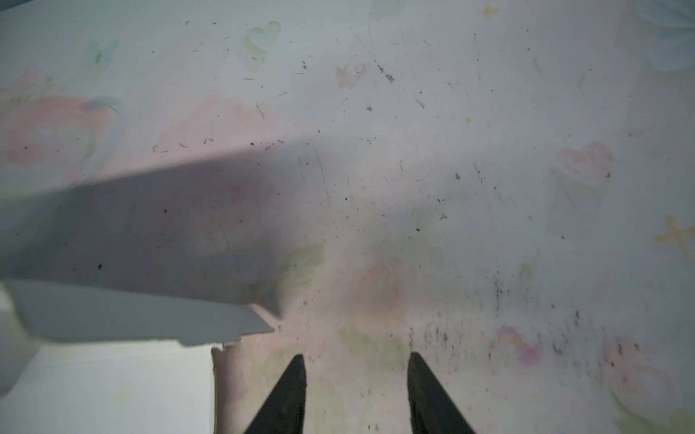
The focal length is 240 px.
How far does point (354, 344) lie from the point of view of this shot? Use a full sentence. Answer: Point (354, 344) sits 17.4cm from the camera.
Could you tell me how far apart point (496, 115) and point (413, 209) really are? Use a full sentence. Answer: A string stretched from point (496, 115) to point (413, 209) would measure 9.8cm.
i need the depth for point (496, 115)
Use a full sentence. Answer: The range from the camera to point (496, 115) is 19.5cm.
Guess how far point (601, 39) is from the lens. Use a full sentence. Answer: The depth at point (601, 39) is 19.7cm.
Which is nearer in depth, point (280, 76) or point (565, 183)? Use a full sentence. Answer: Between point (280, 76) and point (565, 183), the one that comes first in depth is point (565, 183).
